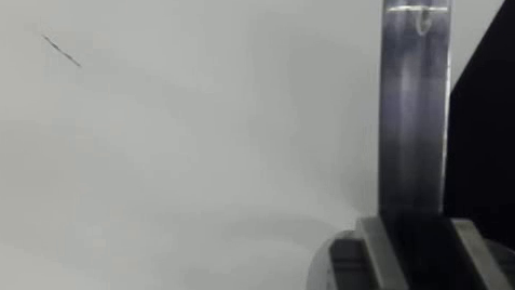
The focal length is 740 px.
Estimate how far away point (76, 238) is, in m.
0.385
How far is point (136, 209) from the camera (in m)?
0.368
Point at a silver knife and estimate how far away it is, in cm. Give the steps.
Pixel: (414, 103)
Edge pixels: (381, 36), (449, 38)
Apparent span = sqrt((449 - 381)^2 + (38 - 36)^2) = 68 px
True span: about 1.5 cm
Distance = focal length * true span / apparent span = 740 * 1.5 / 68 = 16.3 cm
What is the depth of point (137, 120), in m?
0.342
